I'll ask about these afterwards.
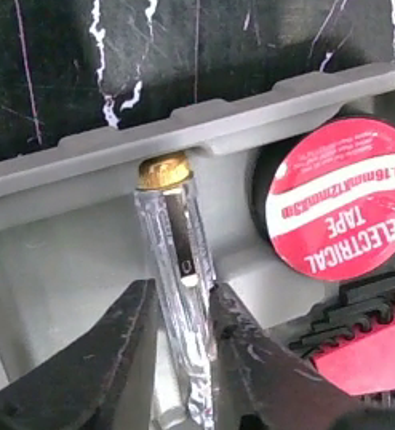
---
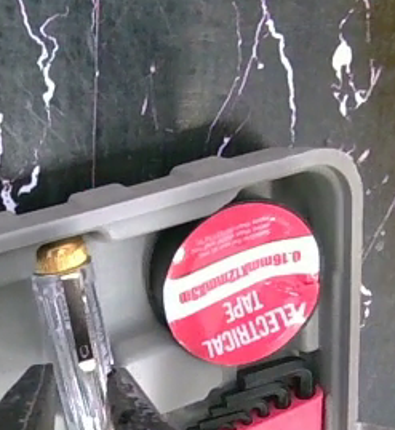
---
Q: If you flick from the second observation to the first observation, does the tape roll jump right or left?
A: right
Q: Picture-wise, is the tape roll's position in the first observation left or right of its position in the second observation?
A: right
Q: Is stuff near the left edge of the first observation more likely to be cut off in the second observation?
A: yes
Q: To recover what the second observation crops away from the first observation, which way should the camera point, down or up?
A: down
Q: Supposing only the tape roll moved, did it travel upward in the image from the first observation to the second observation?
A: no
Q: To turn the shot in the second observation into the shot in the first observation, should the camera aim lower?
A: yes
